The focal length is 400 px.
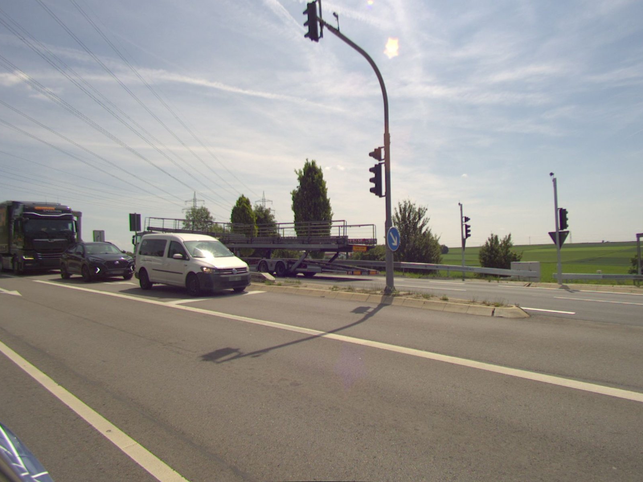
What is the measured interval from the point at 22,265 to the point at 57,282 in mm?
5725

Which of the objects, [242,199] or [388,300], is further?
[242,199]

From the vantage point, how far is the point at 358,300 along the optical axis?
32.5 feet

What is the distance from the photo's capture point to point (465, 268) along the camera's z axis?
23947 millimetres

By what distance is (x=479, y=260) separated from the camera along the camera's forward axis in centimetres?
4105

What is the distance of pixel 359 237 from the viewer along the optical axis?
17801 millimetres

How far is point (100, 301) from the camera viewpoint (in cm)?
1091

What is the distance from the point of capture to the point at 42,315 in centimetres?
869

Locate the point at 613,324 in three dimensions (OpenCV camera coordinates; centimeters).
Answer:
(516, 144, 703)

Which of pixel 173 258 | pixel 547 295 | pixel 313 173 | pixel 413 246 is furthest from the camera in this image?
pixel 313 173

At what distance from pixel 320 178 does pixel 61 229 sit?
19.7 meters

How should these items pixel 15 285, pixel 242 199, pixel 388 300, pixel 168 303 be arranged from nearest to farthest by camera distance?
pixel 388 300 < pixel 168 303 < pixel 15 285 < pixel 242 199

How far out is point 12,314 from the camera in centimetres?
889

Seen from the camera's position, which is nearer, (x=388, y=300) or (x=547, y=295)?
(x=388, y=300)

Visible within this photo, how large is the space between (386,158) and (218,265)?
5458 mm

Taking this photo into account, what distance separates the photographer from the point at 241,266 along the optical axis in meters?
11.8

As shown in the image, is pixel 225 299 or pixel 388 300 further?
pixel 225 299

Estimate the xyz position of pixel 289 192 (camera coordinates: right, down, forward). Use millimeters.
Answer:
(-2783, -4203, 35430)

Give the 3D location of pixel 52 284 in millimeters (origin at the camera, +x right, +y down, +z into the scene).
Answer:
(-10597, 1674, 15926)

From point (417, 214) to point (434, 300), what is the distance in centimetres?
2240

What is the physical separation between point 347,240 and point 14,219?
17106 mm

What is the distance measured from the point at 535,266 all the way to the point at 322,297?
22846 millimetres

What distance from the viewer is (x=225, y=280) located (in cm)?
1125
